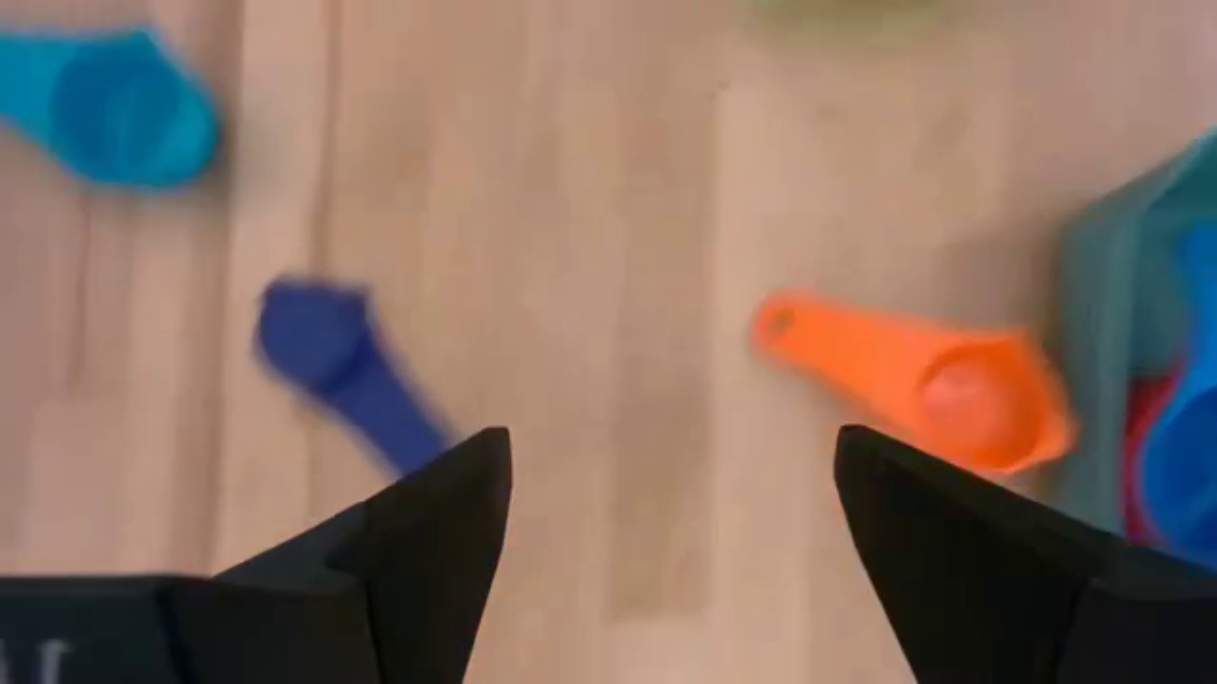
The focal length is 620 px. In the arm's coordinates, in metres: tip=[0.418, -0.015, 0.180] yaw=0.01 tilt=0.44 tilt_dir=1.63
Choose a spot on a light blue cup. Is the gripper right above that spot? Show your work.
Light blue cup: pixel (99, 97)
Spot straight below the gripper: (643, 415)
Gap right in the image ≈ -0.244 m
Gap up in the image ≈ 0.142 m
Image right, in the arm's axes = (cos(yaw), sin(yaw)) = (cos(0.01), sin(0.01)) = (1.000, 0.010)
Image up, in the arm's axes = (-sin(yaw), cos(yaw)) = (-0.010, 1.000)
Move = gap right × image right + gap up × image up = -0.244 × (1.000, 0.010) + 0.142 × (-0.010, 1.000) = (-0.245, 0.140) m
New position = tip + move = (0.418, -0.015) + (-0.245, 0.140) = (0.173, 0.125) m
Distance to move = √((-0.245)² + 0.140²) = 0.282 m
Lined up (within 0.02 m)? 0.282 ≥ 0.02, so no
